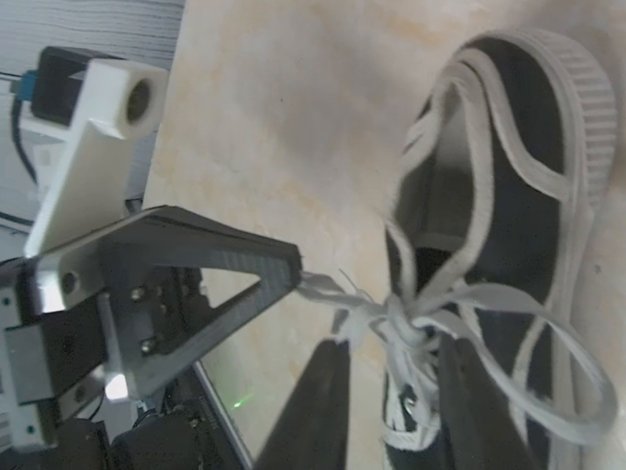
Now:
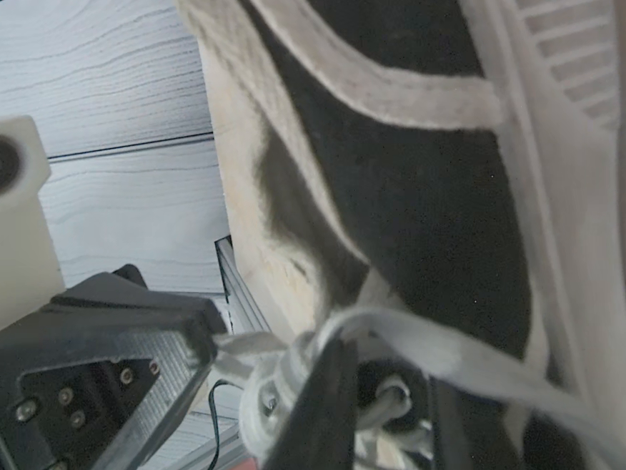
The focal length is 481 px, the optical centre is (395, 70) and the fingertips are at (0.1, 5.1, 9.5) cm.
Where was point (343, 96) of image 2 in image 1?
[515, 165]
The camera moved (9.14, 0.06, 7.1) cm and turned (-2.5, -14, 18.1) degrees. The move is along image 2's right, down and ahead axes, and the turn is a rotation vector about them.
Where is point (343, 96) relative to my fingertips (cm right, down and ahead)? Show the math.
In image 1: (515, 165)
Lens distortion: small
Corrected for the turn = (515, 165) rotated by (2.5, 14, -18.1) degrees = (671, 87)
Shift in x = 671 − 343 = 328 px
Pixels from centre = 671 − 395 = 276 px
Depth = (focal length × move right − pixels from centre × move ahead) / shift = (481 × 9.14 − 276 × 7.1) / 328 = (4396.34 − 1959.6) / 328 = 2436.74 / 328 = 7.4 cm
Right of the camera = (x − centre x) × depth / focal length = (343 − 395) × 7.4 / 481 = -0.8 cm
Down from the camera = (y − centre y) × depth / focal length = (96 − 70) × 7.4 / 481 = 0.4 cm
From the fingertips = (right, down, depth) − fingertips = (-0.8, 0.4, 7.4) − (0.1, 5.1, 9.5) = (-0.9, -4.7, -2.1) cm
Would the fingertips close on that exact spot? no
